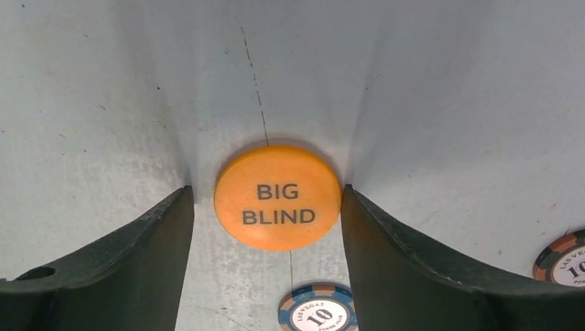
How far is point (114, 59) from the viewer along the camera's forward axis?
0.396 ft

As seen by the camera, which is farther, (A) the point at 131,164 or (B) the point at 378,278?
(A) the point at 131,164

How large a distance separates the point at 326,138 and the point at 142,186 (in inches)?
2.84

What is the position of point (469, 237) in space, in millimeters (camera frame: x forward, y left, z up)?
(168, -74, -30)

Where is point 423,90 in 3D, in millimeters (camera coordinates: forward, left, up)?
(131, -43, 25)

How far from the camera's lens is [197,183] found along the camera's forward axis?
148 mm

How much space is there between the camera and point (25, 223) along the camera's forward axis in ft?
0.512

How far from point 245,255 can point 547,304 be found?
136mm

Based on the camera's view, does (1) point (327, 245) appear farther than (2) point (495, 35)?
Yes

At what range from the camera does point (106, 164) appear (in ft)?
0.466

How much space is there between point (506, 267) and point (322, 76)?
0.124 metres

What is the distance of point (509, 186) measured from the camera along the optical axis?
15.5 centimetres

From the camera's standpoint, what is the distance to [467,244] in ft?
0.559

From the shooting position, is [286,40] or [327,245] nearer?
[286,40]

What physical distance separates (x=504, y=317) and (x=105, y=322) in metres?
0.062

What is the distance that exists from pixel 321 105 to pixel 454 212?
73mm

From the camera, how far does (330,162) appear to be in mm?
145

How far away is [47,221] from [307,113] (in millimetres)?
116

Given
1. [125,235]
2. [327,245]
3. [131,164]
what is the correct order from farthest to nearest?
[327,245] > [131,164] > [125,235]

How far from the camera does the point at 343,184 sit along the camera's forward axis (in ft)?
0.494

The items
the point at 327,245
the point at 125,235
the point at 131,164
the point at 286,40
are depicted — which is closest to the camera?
the point at 125,235

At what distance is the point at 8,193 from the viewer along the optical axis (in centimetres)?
14.7

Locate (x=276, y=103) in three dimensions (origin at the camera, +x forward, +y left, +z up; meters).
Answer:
(0.132, 0.006, 0.021)
